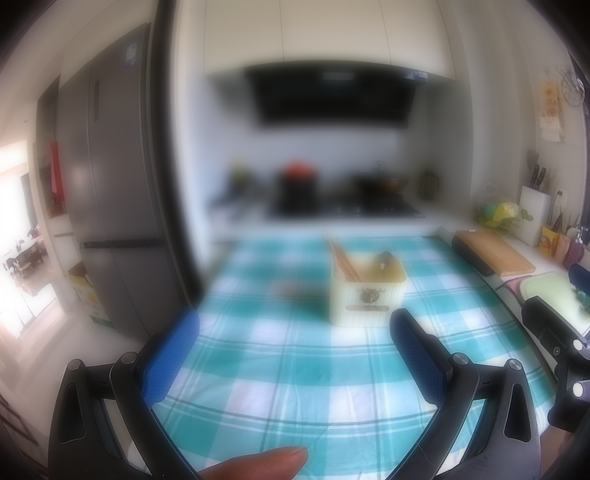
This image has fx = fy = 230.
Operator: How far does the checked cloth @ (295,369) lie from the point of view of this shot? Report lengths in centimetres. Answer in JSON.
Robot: {"result_cm": 39}
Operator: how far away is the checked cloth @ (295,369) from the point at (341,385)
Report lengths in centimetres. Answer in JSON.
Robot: {"result_cm": 9}
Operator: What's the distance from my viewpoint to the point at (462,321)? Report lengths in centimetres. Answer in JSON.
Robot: {"result_cm": 43}
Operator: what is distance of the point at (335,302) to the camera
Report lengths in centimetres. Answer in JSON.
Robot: {"result_cm": 47}
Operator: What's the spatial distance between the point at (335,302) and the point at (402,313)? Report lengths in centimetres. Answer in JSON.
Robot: {"result_cm": 38}
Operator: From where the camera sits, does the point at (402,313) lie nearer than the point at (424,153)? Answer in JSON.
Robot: {"result": true}
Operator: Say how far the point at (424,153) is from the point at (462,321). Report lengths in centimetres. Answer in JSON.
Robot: {"result_cm": 121}
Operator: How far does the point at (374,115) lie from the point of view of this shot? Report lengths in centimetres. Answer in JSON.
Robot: {"result_cm": 110}
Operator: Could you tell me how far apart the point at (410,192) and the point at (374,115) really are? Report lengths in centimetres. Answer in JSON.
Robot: {"result_cm": 56}
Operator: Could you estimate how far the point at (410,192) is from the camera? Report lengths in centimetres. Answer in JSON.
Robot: {"result_cm": 135}
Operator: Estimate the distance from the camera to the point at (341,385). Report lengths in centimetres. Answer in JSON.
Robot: {"result_cm": 35}
